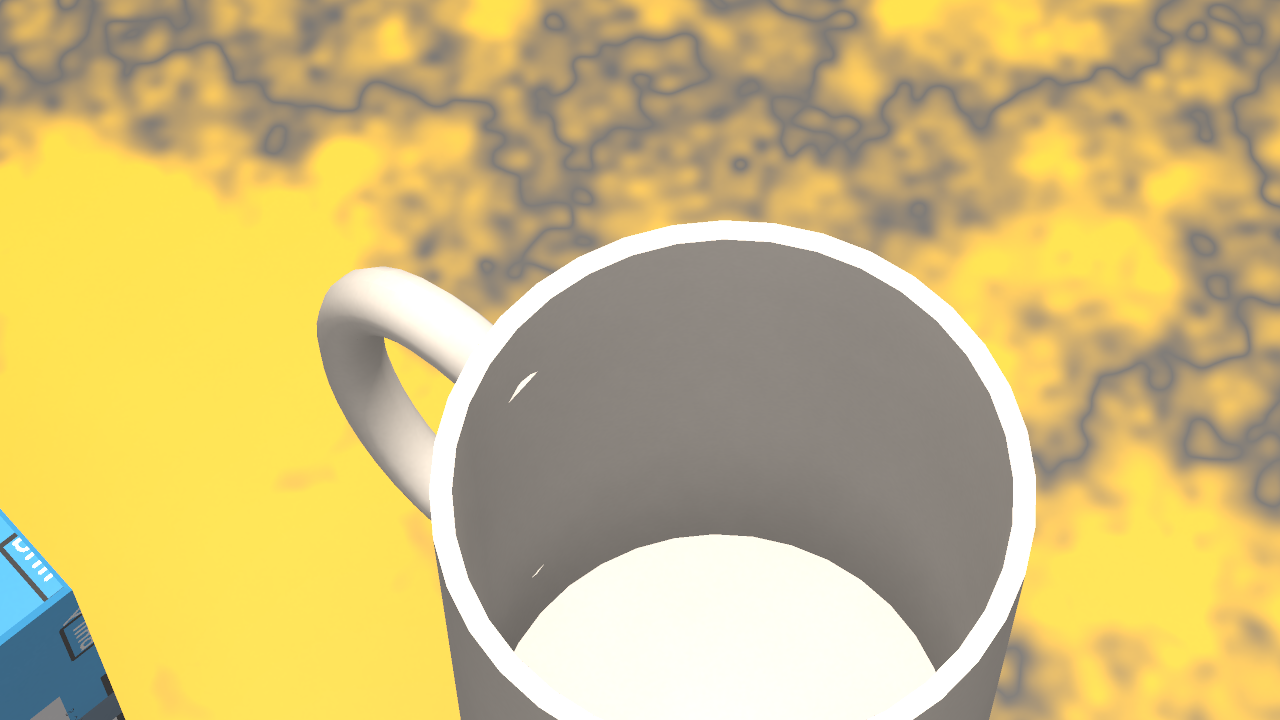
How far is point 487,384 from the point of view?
440mm

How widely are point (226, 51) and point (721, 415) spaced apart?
137mm

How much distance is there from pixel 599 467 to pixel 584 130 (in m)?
0.094

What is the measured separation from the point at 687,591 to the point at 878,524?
0.126 feet

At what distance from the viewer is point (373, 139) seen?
0.572 metres

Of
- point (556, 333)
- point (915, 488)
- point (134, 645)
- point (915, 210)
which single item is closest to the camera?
point (556, 333)

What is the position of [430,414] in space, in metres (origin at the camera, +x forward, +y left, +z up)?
(0.548, 0.035, -0.009)

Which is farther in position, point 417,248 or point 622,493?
point 417,248

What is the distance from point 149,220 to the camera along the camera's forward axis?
565 mm

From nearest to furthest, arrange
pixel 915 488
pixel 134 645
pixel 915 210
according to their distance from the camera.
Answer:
pixel 915 488 < pixel 134 645 < pixel 915 210

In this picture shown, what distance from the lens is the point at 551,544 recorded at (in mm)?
509

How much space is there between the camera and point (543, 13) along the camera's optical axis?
58.4 centimetres

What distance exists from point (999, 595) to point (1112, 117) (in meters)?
0.173

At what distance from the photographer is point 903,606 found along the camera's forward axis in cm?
52.2

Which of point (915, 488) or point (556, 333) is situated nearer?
point (556, 333)

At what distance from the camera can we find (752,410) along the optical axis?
0.491 m

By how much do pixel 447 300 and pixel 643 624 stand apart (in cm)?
9.0

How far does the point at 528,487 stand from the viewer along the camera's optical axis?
1.586ft

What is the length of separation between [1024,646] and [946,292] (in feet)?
0.215

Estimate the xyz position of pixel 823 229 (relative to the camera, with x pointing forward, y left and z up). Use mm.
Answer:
(563, -32, 22)

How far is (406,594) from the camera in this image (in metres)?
0.533

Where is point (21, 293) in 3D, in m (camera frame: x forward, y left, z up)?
(0.559, 0.106, 0.011)
